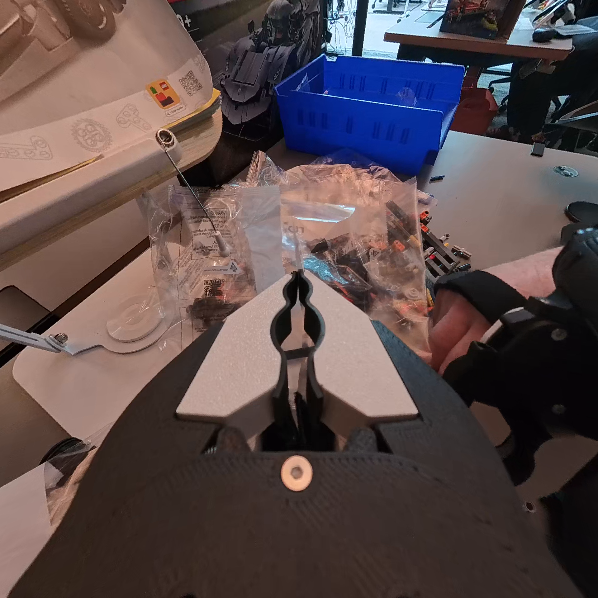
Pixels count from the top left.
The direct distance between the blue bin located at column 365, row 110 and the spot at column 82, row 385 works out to five hundred twenty-one millimetres.
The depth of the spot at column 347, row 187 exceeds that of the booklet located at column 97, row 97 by one hundred eighty-nine millimetres.
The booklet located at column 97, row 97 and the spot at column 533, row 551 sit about two hundred sixty-seven millimetres from each other.
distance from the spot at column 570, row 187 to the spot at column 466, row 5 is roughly one thousand two hundred ninety-eight millimetres
